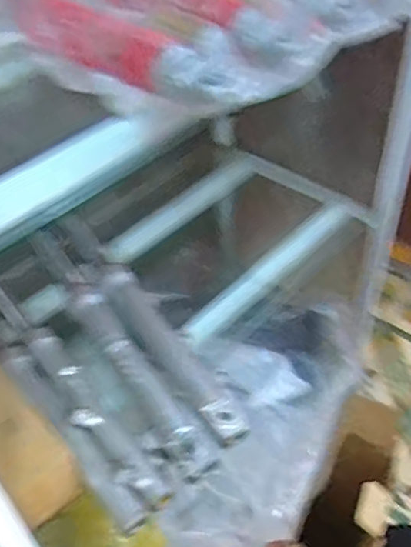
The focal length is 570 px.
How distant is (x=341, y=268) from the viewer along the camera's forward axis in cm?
105.2

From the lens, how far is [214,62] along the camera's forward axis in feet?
1.640

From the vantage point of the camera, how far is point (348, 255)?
103.4cm

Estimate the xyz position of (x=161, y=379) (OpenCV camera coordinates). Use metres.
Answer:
(-0.055, 0.132, 0.700)

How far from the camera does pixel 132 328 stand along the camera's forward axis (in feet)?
2.526

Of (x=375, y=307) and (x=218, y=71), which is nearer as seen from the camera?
(x=218, y=71)

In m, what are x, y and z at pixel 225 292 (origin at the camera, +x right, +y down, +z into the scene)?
(0.035, 0.035, 1.022)

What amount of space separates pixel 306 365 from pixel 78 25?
70.9cm

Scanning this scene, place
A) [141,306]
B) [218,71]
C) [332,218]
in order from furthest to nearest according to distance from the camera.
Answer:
[332,218]
[141,306]
[218,71]

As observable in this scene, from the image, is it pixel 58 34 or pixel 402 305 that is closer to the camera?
pixel 58 34

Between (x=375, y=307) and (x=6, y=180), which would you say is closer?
(x=6, y=180)

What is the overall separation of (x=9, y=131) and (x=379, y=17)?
1.412 feet

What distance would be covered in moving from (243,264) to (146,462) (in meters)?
0.594

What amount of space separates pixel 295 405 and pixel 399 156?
47.7 cm

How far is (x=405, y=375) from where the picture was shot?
1.295 m

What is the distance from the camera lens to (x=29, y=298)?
822mm

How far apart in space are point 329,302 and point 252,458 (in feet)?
1.085

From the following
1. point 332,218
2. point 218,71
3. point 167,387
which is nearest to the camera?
point 218,71

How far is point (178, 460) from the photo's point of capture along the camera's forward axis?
63.3cm

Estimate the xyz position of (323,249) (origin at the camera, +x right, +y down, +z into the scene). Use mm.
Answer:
(221, -44, 1057)

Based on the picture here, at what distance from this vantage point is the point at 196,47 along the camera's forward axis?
1.714 feet

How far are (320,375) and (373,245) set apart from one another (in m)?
0.254

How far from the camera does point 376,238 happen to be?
99.1 cm
